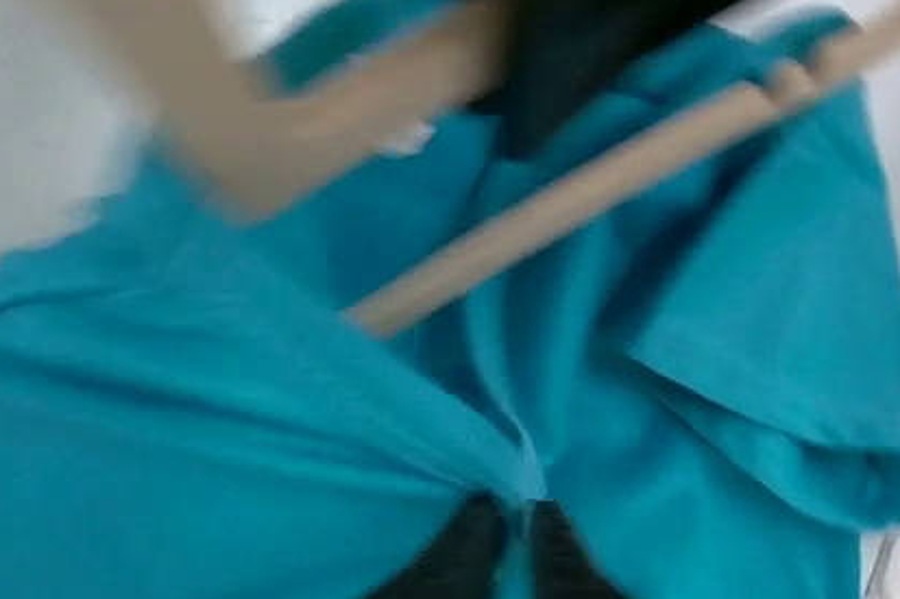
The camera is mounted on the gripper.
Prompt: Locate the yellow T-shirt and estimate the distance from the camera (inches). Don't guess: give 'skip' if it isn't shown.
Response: skip

